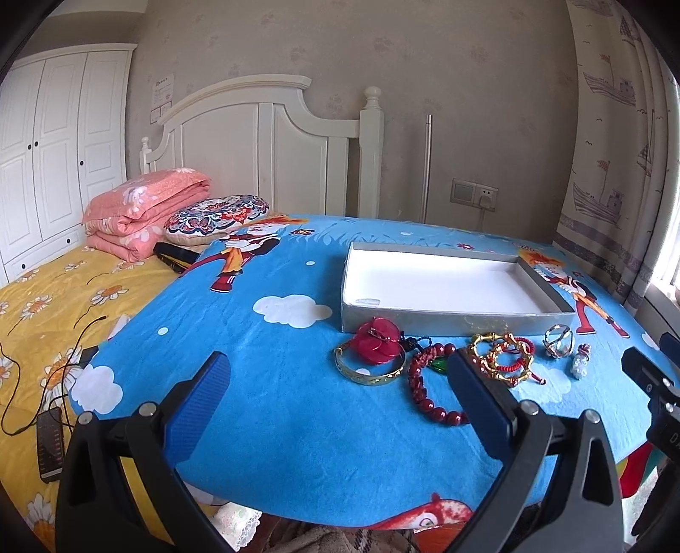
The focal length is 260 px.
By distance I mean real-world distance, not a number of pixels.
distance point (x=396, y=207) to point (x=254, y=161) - 639 mm.
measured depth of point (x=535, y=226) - 776 mm.
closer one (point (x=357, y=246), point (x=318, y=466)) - Point (x=318, y=466).
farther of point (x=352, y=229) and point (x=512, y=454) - Point (x=352, y=229).
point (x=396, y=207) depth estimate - 957 mm.
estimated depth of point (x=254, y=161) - 1025 mm.
